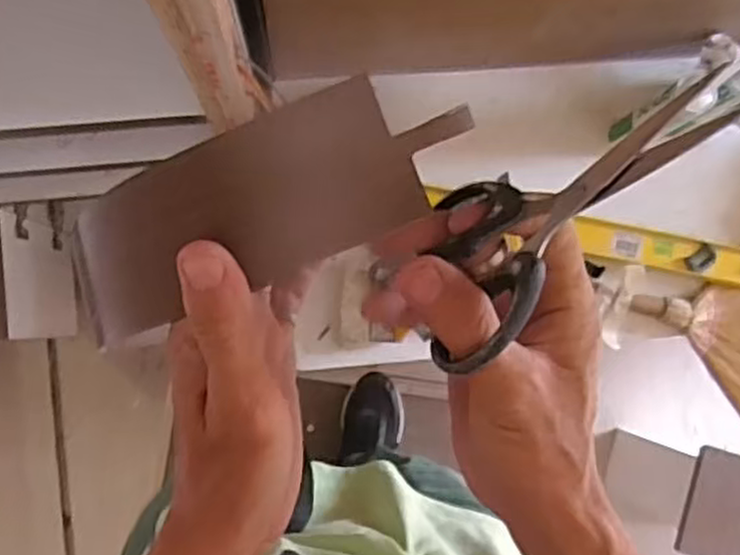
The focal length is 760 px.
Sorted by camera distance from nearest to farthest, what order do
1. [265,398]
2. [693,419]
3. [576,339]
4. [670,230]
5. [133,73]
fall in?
[265,398] < [576,339] < [133,73] < [670,230] < [693,419]

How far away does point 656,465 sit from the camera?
176.0 centimetres

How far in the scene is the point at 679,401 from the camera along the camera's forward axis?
1889 millimetres

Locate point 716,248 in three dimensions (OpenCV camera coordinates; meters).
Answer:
(0.491, -0.041, 1.085)

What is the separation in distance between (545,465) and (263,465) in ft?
0.342

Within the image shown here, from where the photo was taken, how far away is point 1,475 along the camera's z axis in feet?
5.797

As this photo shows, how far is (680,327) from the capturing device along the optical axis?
1.080 metres

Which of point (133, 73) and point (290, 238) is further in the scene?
point (133, 73)

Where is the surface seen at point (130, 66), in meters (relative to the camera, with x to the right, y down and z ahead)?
(-0.319, -0.281, 1.008)

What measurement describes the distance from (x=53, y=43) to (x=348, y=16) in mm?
402

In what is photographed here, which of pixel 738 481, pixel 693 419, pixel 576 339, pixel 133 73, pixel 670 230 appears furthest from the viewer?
pixel 693 419

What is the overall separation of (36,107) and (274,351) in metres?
0.809

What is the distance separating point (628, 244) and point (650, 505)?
96.5 centimetres

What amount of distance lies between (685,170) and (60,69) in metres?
0.870

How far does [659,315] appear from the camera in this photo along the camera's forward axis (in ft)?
3.510

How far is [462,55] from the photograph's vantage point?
3.591 ft

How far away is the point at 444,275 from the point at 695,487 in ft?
4.437

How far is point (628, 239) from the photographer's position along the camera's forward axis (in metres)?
1.073

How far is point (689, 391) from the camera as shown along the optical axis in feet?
6.186

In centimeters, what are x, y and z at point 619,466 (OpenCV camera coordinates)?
(60.4, 45.9, 184.7)

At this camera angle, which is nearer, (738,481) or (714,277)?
(714,277)

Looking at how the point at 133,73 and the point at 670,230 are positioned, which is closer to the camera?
the point at 133,73

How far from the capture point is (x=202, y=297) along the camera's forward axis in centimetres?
26.1
